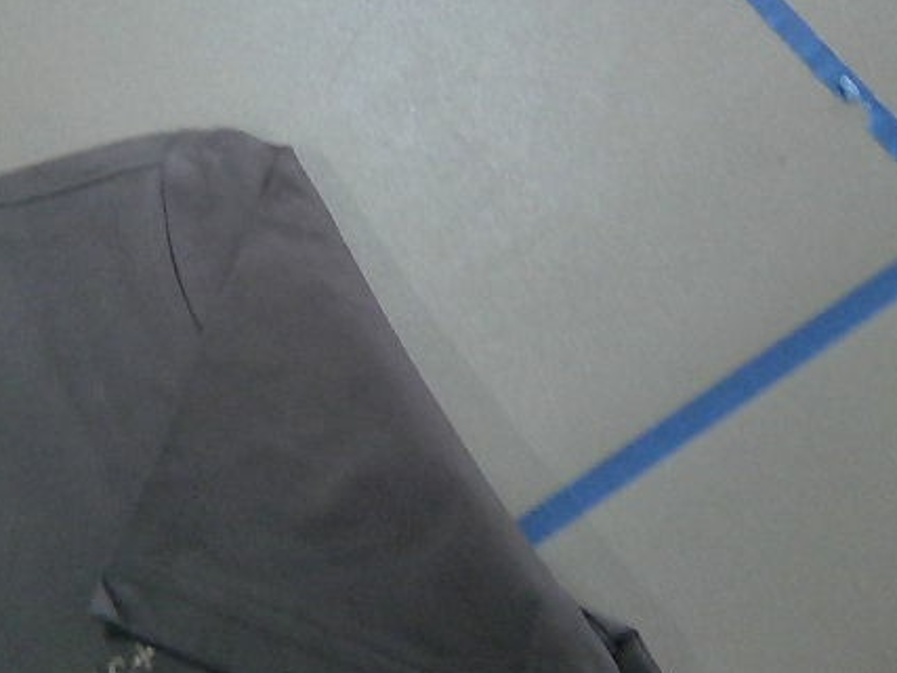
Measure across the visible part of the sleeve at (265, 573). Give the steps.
Real size ≈ 11.2 cm
Edges: (157, 643), (463, 448)
Apparent size = √((463 − 157)² + (643 − 448)²) = 363 px
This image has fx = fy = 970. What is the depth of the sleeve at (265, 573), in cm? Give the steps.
Depth = focal length × real size / apparent size = 970 × 11.2 / 363 = 29.9 cm
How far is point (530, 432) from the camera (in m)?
0.306
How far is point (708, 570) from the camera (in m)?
0.286
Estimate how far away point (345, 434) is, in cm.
30.5
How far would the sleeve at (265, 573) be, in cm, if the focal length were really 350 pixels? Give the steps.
Depth = focal length × real size / apparent size = 350 × 11.2 / 363 = 10.8 cm
